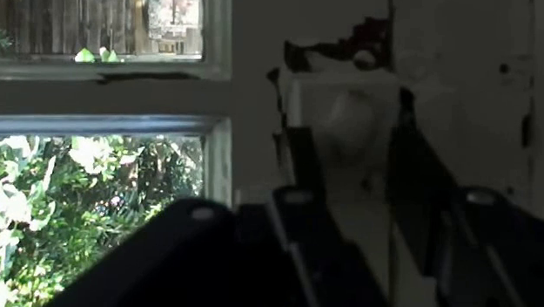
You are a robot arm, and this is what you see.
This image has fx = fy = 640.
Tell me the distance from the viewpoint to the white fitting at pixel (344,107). Roughly 7.1 in.
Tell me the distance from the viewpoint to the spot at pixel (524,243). Roughly 4.3 in.
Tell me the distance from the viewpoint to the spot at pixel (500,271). Roughly 4.0 in.
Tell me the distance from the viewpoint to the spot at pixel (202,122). Roughly 7.6 in.
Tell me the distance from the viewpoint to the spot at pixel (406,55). Roughly 7.7 in.
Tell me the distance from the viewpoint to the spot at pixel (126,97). Roughly 7.2 in.
